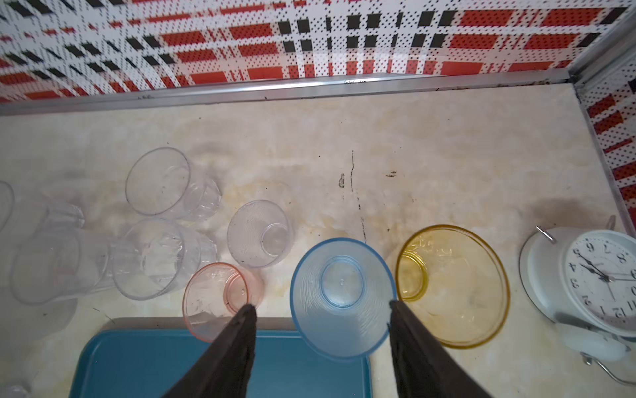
which direction does the dark teal tray near column 131, row 364 need to be dragged to reach the white alarm clock, right or left?
A. left B. right
B.
In this photo, would you say the white alarm clock is down or up from the dark teal tray near column 131, row 364?
A. down B. up
B.
